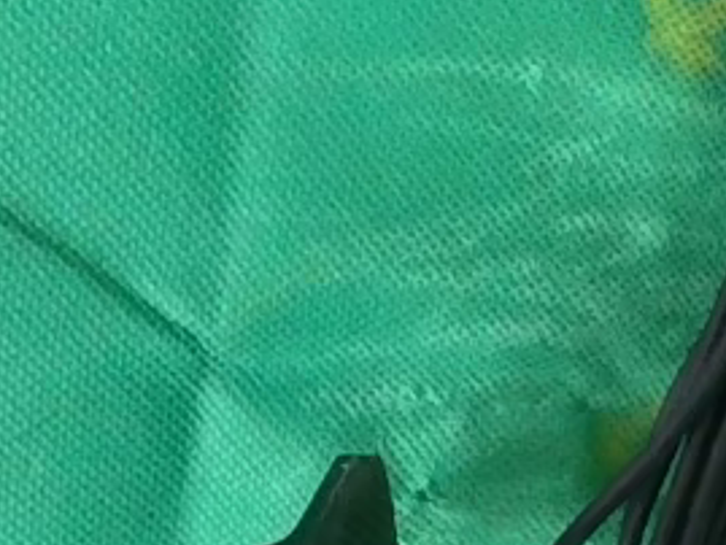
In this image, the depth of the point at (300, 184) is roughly 16.8 centimeters.
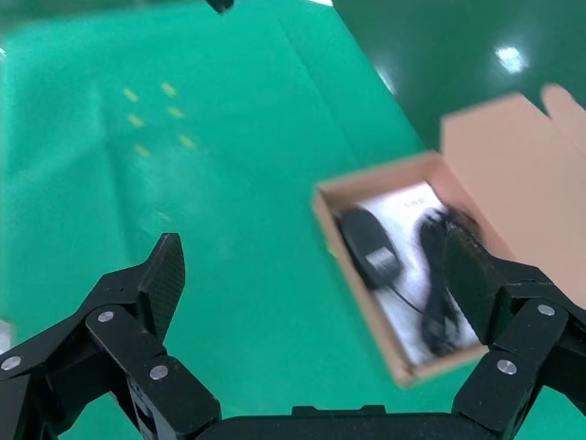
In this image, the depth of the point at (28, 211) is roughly 50.9 centimeters.
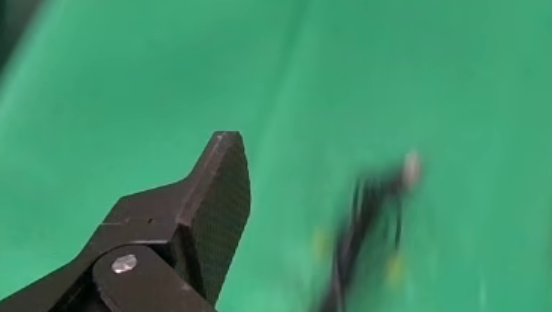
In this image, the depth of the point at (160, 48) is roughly 45.3 centimeters.
